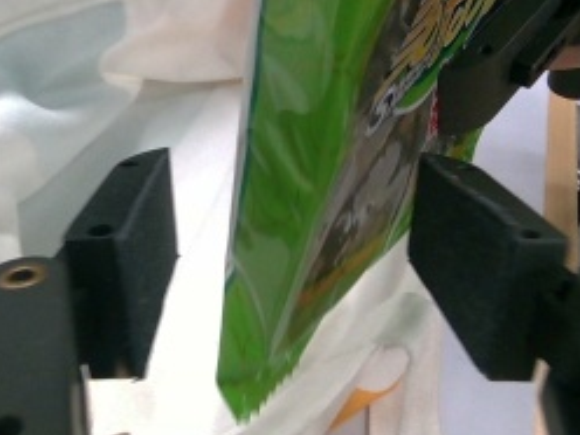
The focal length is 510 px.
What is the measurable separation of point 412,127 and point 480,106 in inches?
0.99

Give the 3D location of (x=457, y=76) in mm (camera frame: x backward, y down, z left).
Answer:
(-117, -32, -38)

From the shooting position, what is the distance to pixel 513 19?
0.398 ft

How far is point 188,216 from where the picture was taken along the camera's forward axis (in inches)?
10.49

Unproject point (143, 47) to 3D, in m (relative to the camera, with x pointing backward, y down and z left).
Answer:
(-0.275, -0.094, 0.081)

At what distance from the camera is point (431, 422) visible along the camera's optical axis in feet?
0.759

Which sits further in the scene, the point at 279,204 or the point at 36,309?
the point at 279,204

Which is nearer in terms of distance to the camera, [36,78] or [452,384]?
[36,78]

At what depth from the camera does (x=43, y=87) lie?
21.9 centimetres

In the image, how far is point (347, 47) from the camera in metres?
0.075

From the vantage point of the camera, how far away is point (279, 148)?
81 mm

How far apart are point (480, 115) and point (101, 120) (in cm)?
19.1

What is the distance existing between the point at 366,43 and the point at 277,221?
0.032 metres

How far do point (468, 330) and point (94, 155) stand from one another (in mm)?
240

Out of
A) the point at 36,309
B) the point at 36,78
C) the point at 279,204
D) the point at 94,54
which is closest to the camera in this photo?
the point at 36,309

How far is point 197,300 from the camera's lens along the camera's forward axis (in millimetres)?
238

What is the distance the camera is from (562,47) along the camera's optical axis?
13.2 centimetres

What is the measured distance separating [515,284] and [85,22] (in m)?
0.210

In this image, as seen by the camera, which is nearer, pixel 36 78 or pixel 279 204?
pixel 279 204

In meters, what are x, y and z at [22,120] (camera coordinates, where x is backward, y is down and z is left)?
(-0.190, -0.038, 0.104)

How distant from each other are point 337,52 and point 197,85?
26.5cm

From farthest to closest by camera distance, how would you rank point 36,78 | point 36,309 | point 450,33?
point 36,78 → point 450,33 → point 36,309

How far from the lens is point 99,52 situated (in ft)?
0.785
